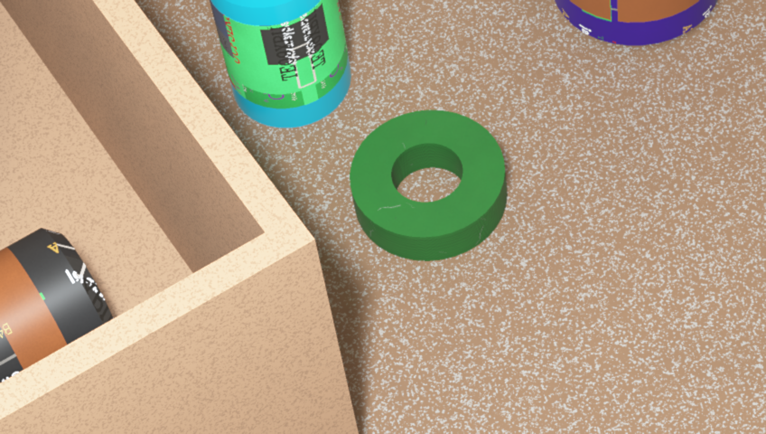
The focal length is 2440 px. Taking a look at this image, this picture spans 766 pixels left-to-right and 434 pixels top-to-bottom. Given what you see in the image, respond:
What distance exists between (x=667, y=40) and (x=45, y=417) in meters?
0.391

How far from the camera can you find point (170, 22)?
3.848ft

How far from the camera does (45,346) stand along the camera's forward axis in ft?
3.338

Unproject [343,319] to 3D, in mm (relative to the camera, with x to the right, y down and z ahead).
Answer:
(-17, 45, 1068)

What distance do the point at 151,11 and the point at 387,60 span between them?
0.396 ft

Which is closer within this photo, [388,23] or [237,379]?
[237,379]

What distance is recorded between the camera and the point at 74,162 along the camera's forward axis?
112.7cm

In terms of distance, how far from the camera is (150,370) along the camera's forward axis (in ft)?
2.911

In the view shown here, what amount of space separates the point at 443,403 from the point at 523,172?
4.87 inches

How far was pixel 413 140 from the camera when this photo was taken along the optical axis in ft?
3.591

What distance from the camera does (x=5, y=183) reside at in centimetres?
112.5

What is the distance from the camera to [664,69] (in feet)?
3.696

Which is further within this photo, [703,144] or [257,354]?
[703,144]

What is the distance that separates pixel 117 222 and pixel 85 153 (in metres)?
0.044

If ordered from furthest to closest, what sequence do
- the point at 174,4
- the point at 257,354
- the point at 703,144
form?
the point at 174,4, the point at 703,144, the point at 257,354

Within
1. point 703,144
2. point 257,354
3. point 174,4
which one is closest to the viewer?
point 257,354

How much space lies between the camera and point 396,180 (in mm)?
1099

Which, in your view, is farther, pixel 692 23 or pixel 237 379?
pixel 692 23

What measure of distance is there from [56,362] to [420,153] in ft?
0.912

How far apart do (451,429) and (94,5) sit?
234 mm

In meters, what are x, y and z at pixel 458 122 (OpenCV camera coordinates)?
(0.034, -0.042, 1.098)

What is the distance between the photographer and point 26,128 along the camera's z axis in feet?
3.744

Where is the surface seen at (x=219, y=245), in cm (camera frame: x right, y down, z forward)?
(-6.6, 1.2, 99.0)
